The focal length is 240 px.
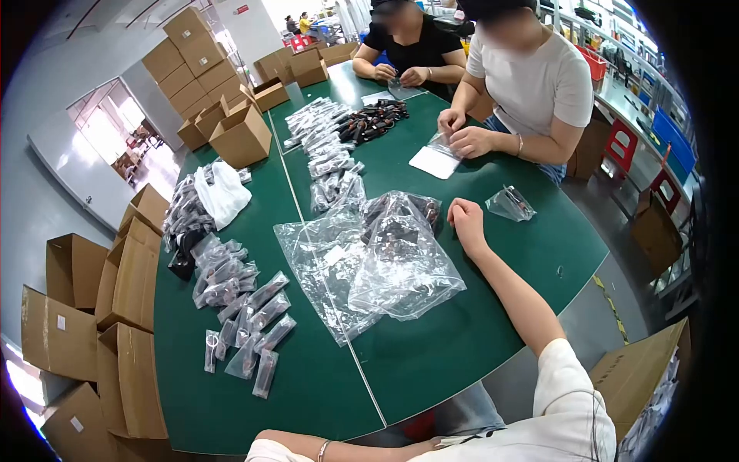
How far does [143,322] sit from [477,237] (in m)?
1.620

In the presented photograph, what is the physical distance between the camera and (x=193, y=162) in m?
1.047

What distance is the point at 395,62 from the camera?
865mm

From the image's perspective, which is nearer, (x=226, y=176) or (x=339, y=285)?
(x=339, y=285)

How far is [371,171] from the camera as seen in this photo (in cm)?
58.2

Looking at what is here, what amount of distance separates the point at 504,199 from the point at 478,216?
0.122 m

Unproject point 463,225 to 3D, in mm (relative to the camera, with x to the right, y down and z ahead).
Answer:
(197, -19, 365)

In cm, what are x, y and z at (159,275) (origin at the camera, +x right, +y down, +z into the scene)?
(-65.0, 13.6, 61.8)

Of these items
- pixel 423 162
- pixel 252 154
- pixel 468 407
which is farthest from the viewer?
pixel 252 154

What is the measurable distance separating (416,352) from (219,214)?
614 mm

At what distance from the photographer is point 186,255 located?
0.565 m

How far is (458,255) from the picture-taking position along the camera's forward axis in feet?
1.316

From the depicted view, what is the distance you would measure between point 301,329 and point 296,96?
109.2 cm

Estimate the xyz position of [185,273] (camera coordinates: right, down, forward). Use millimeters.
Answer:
(-477, 109, 574)

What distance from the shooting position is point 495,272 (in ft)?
1.073

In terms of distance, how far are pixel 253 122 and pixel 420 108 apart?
57.5cm

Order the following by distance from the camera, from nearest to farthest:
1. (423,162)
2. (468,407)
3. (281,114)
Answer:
(468,407) < (423,162) < (281,114)

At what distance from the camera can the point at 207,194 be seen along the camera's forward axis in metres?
0.612

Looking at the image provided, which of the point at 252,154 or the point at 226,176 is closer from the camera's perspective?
the point at 226,176

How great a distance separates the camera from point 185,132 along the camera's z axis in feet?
3.181

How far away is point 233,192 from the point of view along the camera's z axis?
62.5 cm

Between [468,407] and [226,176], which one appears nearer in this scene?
[468,407]

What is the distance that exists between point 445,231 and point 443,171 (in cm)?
16.5
